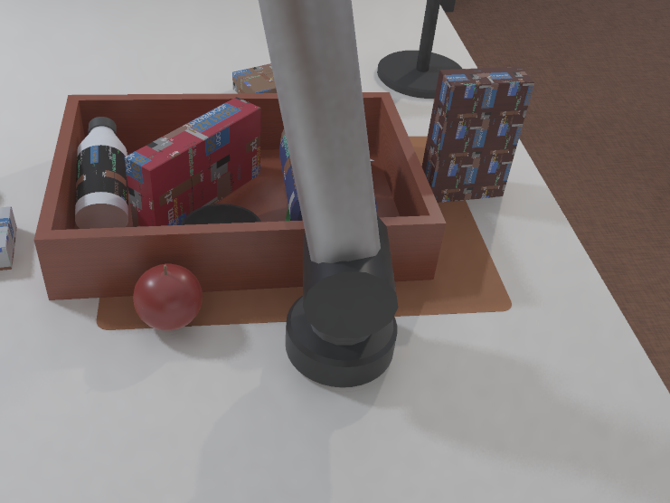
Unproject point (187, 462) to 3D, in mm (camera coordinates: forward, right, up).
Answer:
(575, -116, -166)

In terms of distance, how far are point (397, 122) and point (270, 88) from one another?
0.731ft

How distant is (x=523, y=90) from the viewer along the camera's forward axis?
2.574 feet

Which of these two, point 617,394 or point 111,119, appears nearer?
point 617,394

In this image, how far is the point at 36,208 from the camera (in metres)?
0.797

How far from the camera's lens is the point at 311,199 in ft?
1.759

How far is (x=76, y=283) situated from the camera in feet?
2.251

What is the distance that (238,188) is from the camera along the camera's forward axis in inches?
33.36

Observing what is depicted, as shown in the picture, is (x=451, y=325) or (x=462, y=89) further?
(x=462, y=89)

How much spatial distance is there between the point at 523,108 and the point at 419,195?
164 millimetres

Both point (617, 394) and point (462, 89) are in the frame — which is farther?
point (462, 89)

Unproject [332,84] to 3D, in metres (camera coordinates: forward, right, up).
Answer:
(0.472, -0.002, 0.108)

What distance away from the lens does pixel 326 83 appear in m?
0.470

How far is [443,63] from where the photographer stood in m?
1.112

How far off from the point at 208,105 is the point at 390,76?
0.320 m

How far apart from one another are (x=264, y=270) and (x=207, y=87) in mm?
419

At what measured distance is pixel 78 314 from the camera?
2.246 ft
